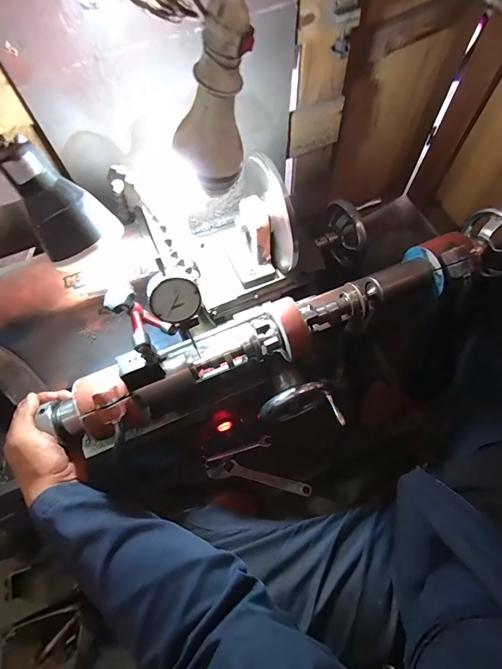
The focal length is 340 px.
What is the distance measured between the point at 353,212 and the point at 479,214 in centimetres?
19.7

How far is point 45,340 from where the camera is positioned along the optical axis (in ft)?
1.775

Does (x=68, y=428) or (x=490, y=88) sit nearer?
(x=68, y=428)

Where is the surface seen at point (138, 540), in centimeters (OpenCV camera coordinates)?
(-11.8, 21.6, 35.3)

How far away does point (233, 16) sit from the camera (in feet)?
0.853

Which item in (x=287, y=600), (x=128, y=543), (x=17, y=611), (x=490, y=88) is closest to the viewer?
(x=128, y=543)

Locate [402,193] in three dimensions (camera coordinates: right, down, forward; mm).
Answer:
(662, -614, 1498)

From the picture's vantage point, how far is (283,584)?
399mm

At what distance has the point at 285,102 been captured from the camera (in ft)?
2.284

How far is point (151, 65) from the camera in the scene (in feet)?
1.774

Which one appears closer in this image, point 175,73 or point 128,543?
point 128,543

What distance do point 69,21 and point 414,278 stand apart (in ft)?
1.917

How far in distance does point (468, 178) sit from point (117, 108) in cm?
138.6

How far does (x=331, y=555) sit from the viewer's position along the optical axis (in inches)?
16.99

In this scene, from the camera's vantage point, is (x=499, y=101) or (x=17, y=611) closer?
(x=17, y=611)

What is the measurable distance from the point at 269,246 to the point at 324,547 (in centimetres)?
44.5

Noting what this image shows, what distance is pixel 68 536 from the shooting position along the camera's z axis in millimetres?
343

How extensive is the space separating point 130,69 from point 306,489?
38.25 inches

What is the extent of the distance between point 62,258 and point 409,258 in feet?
1.490

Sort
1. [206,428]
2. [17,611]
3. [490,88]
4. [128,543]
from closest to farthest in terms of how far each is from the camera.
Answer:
[128,543] → [206,428] → [17,611] → [490,88]

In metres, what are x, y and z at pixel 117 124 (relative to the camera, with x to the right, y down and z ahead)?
(-0.234, -0.368, 0.609)

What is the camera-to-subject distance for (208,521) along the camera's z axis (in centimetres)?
46.1

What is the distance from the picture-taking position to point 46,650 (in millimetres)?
854
